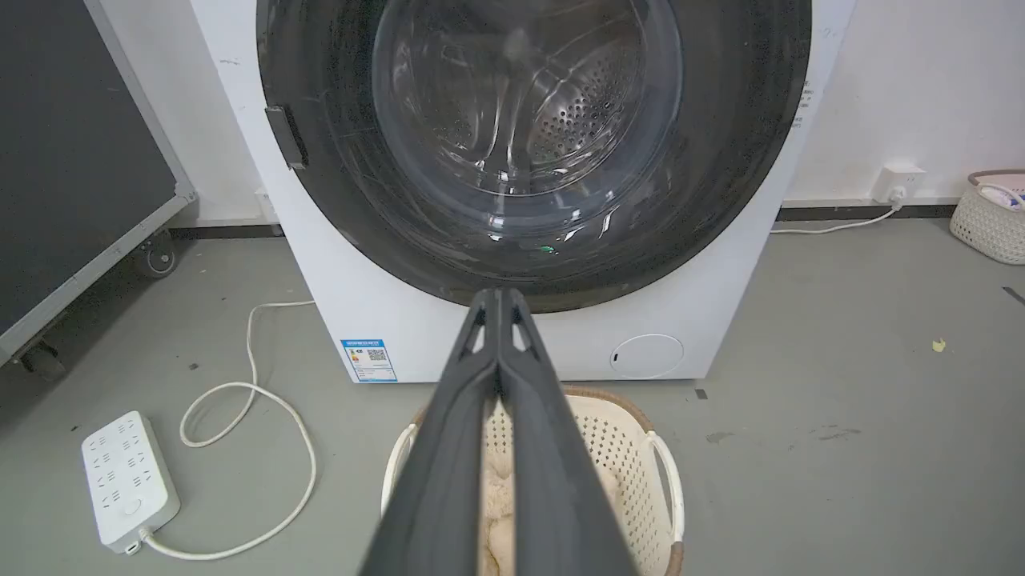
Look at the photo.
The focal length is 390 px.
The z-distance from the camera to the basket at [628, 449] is 0.494 m.
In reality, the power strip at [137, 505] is 0.114 m wide.
